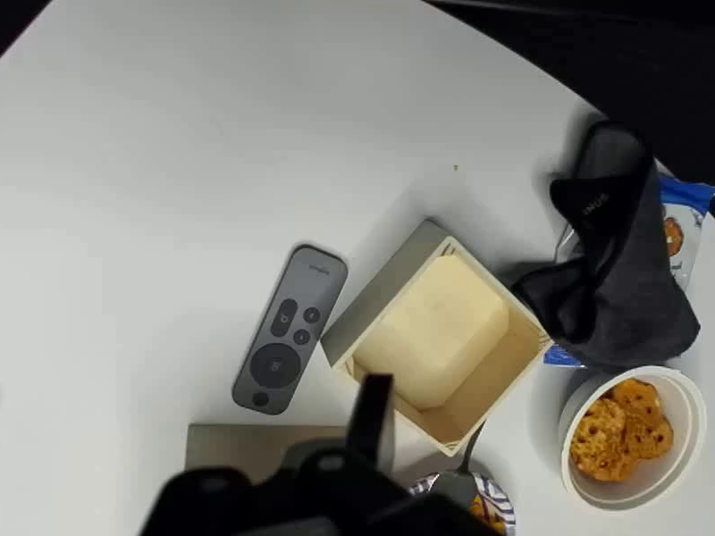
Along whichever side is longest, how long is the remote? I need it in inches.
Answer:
6 inches, roughly.
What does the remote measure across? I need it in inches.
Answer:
Around 2 inches, I'd say.
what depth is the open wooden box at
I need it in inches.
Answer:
I'd say 20 inches.
